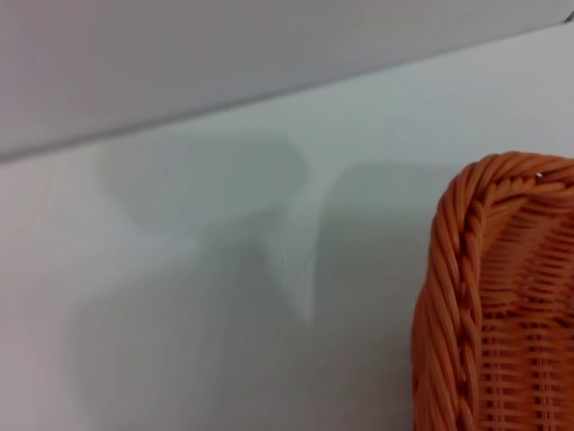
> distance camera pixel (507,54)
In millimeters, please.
375 millimeters
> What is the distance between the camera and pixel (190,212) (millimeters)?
322 millimeters
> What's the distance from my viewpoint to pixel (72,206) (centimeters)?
31.8 centimeters
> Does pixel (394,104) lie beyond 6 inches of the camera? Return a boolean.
True
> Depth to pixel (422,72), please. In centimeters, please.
36.5 centimeters
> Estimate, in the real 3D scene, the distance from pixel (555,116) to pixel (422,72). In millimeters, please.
91 millimeters
